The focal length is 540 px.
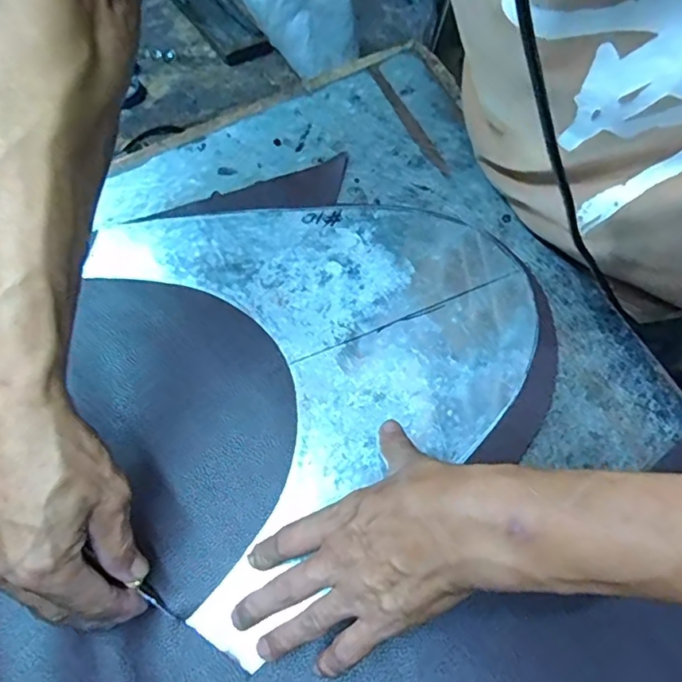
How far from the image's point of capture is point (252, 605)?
0.319 m

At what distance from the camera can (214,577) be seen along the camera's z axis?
0.342 meters

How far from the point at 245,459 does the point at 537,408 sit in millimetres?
212

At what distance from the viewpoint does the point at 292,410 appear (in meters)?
0.392

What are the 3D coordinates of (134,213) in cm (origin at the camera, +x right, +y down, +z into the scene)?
(-17.3, -10.7, 46.2)

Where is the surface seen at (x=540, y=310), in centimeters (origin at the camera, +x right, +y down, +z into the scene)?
(15.5, -2.4, 42.0)

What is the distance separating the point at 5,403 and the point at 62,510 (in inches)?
2.23

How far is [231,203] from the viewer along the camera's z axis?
0.467 metres

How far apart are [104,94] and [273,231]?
179mm

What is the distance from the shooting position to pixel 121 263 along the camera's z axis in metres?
0.438

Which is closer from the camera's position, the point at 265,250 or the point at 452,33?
the point at 265,250

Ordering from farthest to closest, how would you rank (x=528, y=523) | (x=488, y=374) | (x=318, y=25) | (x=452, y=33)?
(x=452, y=33) > (x=318, y=25) > (x=488, y=374) > (x=528, y=523)

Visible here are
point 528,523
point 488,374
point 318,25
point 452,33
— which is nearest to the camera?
point 528,523

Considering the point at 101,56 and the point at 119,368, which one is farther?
the point at 119,368

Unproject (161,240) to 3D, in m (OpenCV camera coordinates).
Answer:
(-0.146, -0.082, 0.447)

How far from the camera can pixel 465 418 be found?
1.263 ft

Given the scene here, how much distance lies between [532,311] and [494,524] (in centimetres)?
22.1

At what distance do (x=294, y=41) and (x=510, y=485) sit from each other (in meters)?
1.130

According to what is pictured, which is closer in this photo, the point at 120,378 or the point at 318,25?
the point at 120,378

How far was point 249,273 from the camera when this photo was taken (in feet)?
1.433

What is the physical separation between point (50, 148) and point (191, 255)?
184mm

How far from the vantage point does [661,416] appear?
1.262 ft

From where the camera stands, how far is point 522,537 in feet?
0.768
